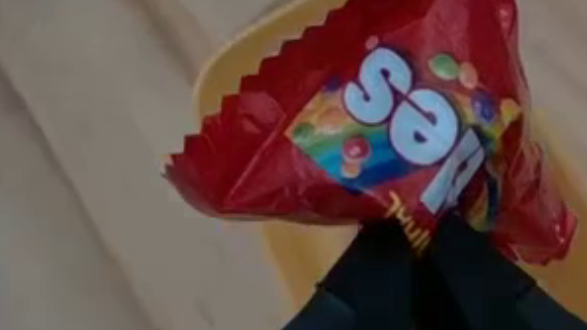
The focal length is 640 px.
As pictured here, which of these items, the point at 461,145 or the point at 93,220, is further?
the point at 93,220

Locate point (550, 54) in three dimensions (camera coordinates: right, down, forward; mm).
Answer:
(106, -46, 257)

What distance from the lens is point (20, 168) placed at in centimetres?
31.5

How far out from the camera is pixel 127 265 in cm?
28.9

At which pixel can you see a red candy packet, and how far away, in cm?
[384, 115], 9.1 cm

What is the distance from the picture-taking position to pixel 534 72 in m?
0.257

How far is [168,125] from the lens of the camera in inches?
11.75

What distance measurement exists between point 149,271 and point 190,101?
7.7cm

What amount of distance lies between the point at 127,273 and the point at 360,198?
0.218 m

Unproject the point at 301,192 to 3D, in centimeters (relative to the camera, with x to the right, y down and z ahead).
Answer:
(0.1, 0.4, 9.0)

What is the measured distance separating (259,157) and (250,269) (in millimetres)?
186

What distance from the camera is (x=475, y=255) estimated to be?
8.1 cm

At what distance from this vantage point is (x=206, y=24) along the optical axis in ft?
1.001

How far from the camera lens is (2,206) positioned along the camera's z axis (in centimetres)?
31.4

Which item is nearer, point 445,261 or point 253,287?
point 445,261

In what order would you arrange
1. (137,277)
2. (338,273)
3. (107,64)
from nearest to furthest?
1. (338,273)
2. (137,277)
3. (107,64)

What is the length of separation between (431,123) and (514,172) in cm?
2.4

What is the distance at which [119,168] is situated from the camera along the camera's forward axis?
0.986 feet
